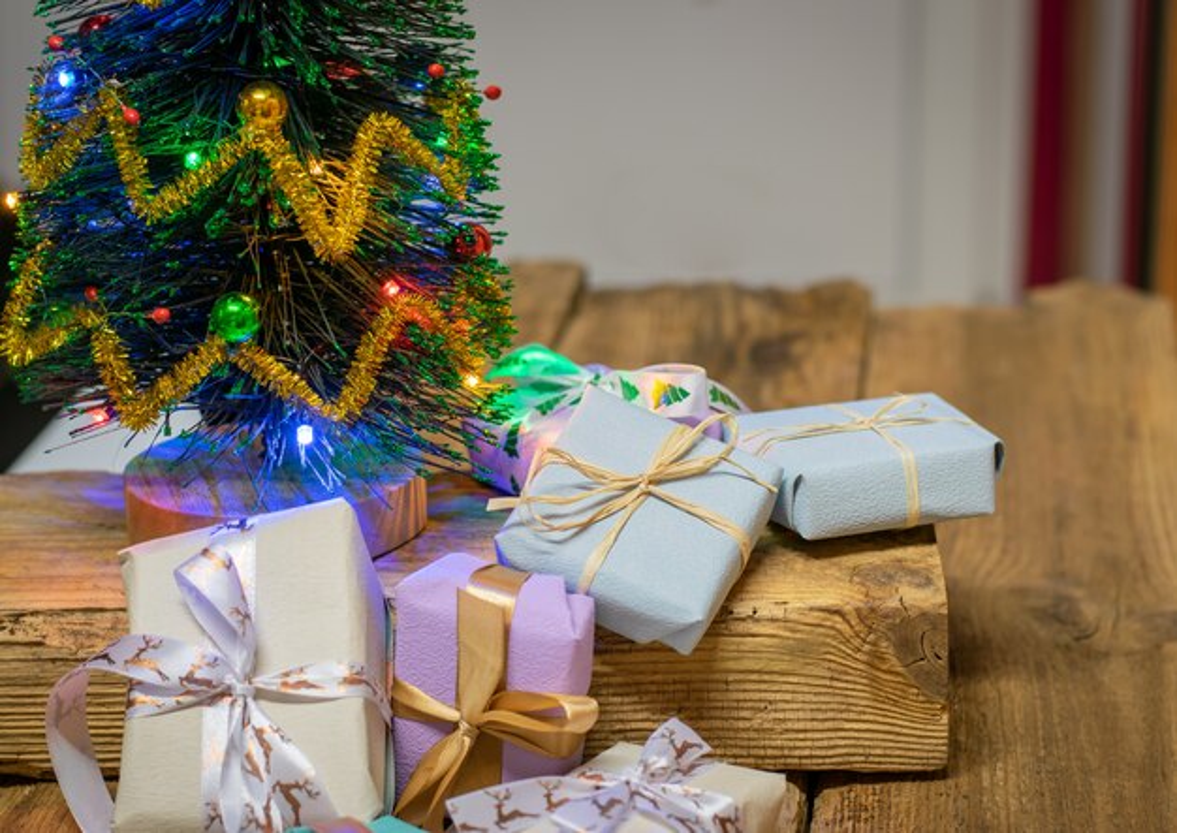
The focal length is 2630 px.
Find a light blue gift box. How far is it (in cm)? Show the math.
Location: (657, 534)
Endpoints: (536, 478), (739, 568)
Span in the image = √((739 - 536)² + (568 - 478)²) = 222 px
Real span ≈ 7.9 cm
Distance from the camera = focal length × real span / span in the image = 2630 × 7.9 / 222 = 93.6 cm
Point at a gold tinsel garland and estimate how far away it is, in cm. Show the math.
Location: (232, 151)
Endpoints: (21, 155), (465, 181)
Span in the image = √((465 - 21)² + (181 - 155)²) = 445 px
Real span ≈ 15.7 cm
Distance from the camera = focal length × real span / span in the image = 2630 × 15.7 / 445 = 92.8 cm
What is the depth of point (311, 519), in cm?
91.4
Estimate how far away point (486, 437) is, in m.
1.014
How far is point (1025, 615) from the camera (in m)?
1.098
